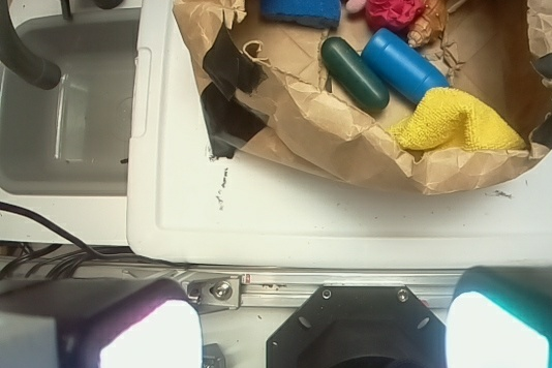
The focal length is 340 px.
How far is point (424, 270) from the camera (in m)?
0.28
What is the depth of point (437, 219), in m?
0.28
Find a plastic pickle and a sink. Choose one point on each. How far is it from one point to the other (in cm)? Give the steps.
Plastic pickle: pixel (355, 74), depth ≈ 27.1 cm
Sink: pixel (62, 122), depth ≈ 29.9 cm
Gap across the image ≈ 26.5 cm
Depth gap = 29.9 - 27.1 = 2.8 cm
Distance = sqrt(gap across the image^2 + depth gap^2) = sqrt(26.5^2 + 2.8^2) = 26.6 cm
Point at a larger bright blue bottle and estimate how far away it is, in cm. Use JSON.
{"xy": [403, 65], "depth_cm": 26.5}
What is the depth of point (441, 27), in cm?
28.0
